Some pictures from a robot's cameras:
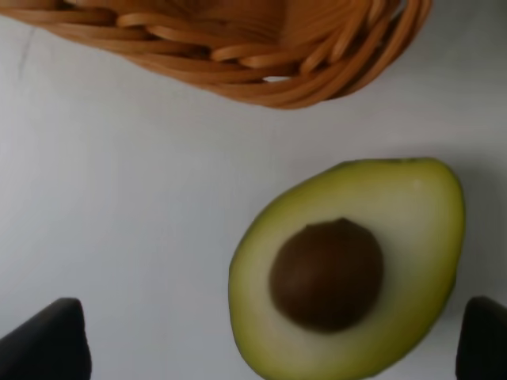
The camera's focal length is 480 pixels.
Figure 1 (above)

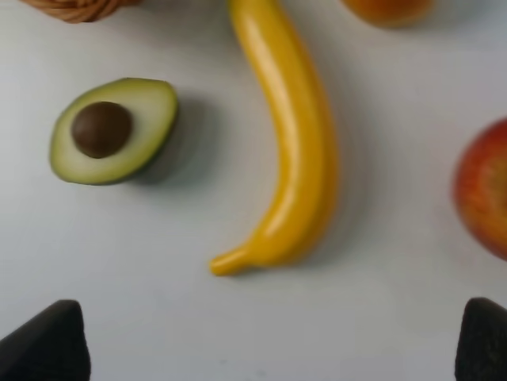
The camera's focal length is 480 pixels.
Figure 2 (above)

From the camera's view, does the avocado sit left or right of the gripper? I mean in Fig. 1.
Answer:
Right
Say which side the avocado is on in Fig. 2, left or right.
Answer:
Left
